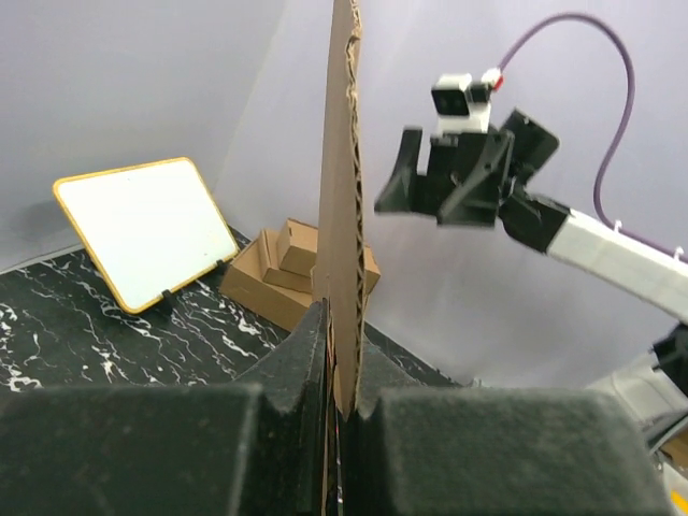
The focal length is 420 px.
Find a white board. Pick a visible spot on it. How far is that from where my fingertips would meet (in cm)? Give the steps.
Where the fingertips would meet: at (330, 314), depth ~ 14.9 cm
White board: at (152, 228), depth ~ 67.9 cm
Ahead = object depth - fingertip depth = 67.9 - 14.9 = 53.0 cm
Right of the fingertips ~ -29.6 cm
Down from the fingertips ~ -7.1 cm
Total distance = sqrt(ahead**2 + right**2 + down**2) = sqrt(53.0**2 + (-29.6)**2 + (-7.1)**2) = 61.1 cm
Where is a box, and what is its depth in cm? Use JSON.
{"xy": [297, 241], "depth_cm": 73.5}
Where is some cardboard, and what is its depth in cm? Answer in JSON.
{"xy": [281, 305], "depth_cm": 75.1}
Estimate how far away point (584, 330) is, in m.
0.798
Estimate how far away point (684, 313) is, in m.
0.458
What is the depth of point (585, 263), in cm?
49.5
